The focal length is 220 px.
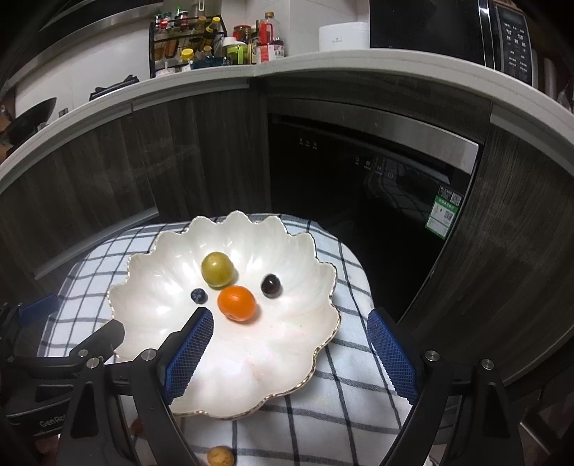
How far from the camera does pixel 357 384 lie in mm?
197

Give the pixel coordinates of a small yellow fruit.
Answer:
[220,456]

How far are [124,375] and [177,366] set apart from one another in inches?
0.92

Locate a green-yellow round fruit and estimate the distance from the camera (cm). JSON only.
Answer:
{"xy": [217, 270], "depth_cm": 28.6}

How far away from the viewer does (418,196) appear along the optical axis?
337 mm

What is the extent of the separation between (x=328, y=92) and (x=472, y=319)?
1.839 ft

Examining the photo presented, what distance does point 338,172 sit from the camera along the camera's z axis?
487 millimetres

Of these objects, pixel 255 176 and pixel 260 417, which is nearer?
pixel 260 417

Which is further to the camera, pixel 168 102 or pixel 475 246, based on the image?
pixel 168 102

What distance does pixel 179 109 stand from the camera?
1.589ft

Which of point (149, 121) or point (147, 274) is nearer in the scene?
point (147, 274)

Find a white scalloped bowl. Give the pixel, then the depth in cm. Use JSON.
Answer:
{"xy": [158, 287], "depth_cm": 28.5}

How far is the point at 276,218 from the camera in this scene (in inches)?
12.52

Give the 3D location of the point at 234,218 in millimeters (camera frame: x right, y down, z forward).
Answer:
(-85, -44, 336)

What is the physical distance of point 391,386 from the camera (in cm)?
19.0

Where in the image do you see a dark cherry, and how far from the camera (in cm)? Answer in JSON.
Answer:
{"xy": [270, 286], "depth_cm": 28.3}

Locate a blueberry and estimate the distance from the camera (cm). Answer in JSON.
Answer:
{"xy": [198, 296], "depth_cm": 27.9}

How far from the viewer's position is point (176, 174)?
1.953 feet

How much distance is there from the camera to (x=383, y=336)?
0.300 feet

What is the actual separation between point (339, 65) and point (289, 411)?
532 mm

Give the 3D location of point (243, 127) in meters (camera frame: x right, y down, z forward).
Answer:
(-0.152, -0.393, 0.634)

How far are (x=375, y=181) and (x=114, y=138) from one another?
67.7 cm
